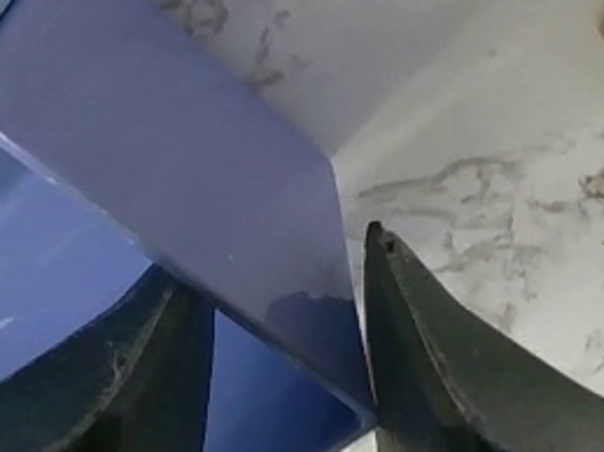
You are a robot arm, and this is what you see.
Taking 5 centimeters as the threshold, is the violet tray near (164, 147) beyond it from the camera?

Yep.

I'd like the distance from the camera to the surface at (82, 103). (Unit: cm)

From the viewpoint of this photo, the surface at (82, 103) is 11.9 centimeters away.

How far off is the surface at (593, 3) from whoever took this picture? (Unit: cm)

Along the camera's viewing axis, the surface at (593, 3) is 17.2 centimeters out.

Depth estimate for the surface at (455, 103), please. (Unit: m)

Measured from the camera, the surface at (455, 103) is 0.184 meters away.

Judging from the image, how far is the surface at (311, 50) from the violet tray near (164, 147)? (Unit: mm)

The 3D distance between the surface at (311, 50) and the violet tray near (164, 147) comes to 57 millimeters.

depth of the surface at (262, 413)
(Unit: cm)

The range from the camera to the surface at (262, 413) is 16.1 centimeters.

